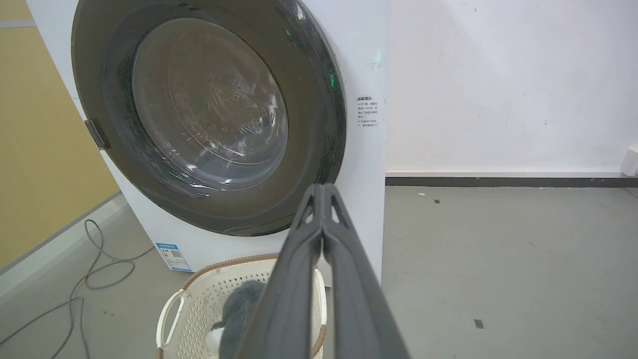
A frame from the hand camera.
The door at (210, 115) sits 48.0 centimeters from the camera.
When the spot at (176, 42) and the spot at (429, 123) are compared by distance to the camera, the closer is the spot at (176, 42).
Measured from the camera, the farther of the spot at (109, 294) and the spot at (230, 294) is the spot at (109, 294).
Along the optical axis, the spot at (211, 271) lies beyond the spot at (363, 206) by 9.3 centimeters.
